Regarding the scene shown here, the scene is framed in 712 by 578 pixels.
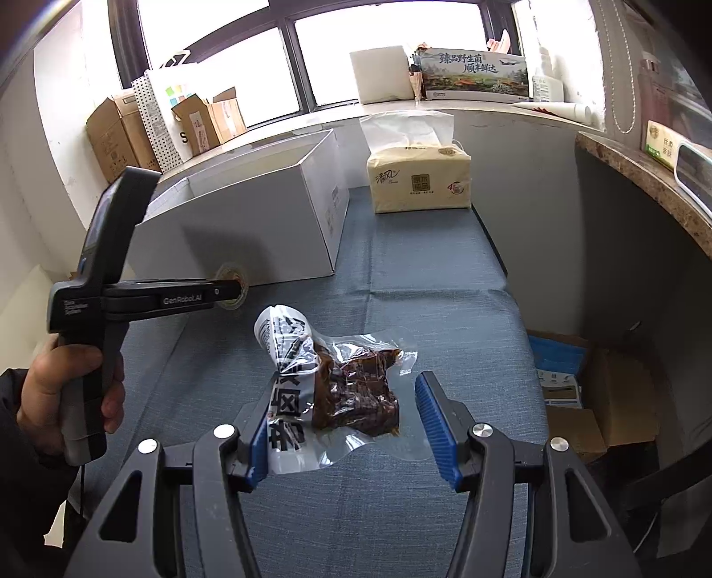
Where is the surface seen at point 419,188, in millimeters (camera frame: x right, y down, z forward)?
(89, -154, 321)

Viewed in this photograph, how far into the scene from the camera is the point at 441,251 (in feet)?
0.90

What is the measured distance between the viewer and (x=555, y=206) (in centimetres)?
40.5

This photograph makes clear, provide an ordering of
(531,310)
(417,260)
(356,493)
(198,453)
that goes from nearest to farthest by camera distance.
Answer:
(198,453), (356,493), (417,260), (531,310)

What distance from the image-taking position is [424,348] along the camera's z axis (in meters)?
0.20

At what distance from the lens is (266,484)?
14.5 centimetres

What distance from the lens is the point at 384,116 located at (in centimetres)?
30.2

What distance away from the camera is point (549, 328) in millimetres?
639

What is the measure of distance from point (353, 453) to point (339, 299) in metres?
0.14

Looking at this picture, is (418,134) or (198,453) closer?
(198,453)

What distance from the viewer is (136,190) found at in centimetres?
12.1

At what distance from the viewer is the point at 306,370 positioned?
9.8cm

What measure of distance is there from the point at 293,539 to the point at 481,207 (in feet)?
1.78

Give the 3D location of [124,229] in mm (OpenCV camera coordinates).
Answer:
(-140, -49, 121)

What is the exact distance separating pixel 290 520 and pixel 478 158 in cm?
53.2

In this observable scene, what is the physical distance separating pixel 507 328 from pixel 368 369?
0.14 metres

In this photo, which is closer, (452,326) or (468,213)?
(452,326)

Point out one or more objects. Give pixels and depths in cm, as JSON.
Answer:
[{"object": "tissue pack", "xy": [418, 178], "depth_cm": 31.1}, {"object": "blue-grey cloth", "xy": [423, 275], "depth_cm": 25.3}]
